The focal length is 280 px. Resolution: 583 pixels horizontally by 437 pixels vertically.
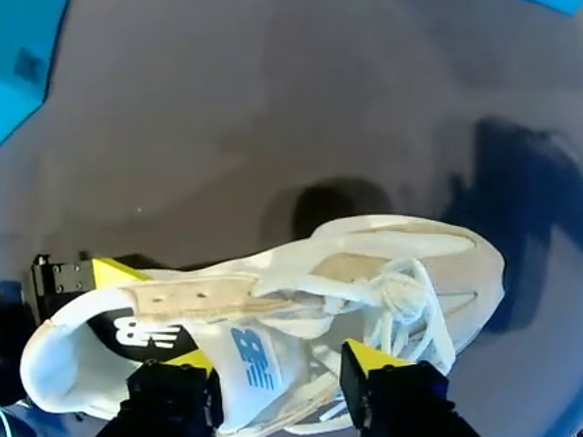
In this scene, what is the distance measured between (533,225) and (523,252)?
0.091 feet

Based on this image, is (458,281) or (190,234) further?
(190,234)

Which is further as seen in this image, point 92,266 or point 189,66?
point 189,66

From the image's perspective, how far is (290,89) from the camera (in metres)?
0.198

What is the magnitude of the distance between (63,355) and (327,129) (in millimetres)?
228

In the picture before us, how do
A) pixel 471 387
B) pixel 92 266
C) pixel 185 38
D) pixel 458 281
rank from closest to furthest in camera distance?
1. pixel 458 281
2. pixel 92 266
3. pixel 471 387
4. pixel 185 38

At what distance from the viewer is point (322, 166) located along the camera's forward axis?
0.194m

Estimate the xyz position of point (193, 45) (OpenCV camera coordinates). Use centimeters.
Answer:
(-8.5, -15.5, 20.6)

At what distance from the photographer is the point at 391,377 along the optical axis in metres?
0.076

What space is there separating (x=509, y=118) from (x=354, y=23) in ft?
0.525

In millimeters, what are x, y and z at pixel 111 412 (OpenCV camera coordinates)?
(-106, 110, 110)

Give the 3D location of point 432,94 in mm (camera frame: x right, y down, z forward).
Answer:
(113, -101, 192)

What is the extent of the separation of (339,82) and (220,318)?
0.601 feet

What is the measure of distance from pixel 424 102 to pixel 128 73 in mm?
260

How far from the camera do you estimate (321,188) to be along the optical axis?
19.3 centimetres

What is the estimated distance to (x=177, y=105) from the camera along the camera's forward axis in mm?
203

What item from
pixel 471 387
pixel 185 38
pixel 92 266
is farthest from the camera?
pixel 185 38

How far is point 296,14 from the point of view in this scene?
202 mm

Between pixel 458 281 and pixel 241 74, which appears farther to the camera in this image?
pixel 241 74

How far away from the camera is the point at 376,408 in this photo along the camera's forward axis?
66 mm

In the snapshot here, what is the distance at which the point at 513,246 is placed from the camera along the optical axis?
0.182m

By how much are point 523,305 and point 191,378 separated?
25.8 centimetres

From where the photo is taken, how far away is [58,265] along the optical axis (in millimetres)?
150
